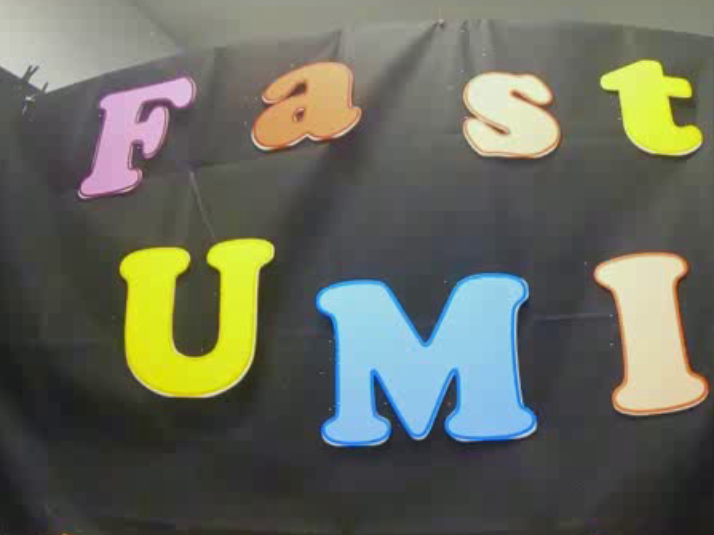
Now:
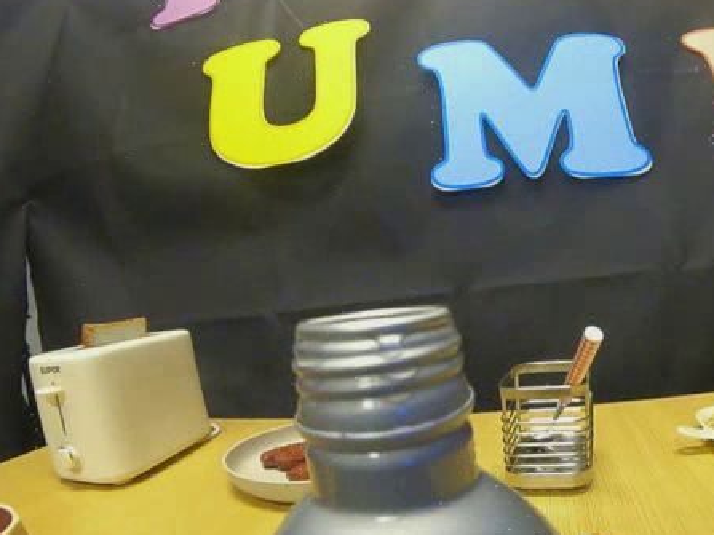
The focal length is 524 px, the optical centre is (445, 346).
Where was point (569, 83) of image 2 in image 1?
[463, 338]
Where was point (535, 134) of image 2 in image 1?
[423, 394]
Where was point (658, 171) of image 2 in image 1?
[542, 433]
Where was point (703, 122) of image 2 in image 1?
[597, 376]
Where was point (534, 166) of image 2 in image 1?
[419, 428]
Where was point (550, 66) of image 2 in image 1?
[447, 316]
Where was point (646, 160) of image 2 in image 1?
[531, 423]
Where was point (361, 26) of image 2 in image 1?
[266, 249]
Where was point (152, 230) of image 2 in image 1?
[80, 427]
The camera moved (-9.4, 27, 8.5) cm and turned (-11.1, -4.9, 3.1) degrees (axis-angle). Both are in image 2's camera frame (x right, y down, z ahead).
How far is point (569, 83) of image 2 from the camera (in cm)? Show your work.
Same point in image 1: (463, 338)
Lens distortion: too large to triangulate
Estimated depth: about 65.4 cm
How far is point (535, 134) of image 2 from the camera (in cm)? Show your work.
Same point in image 1: (423, 394)
Lens distortion: too large to triangulate
Estimated depth: about 66.9 cm
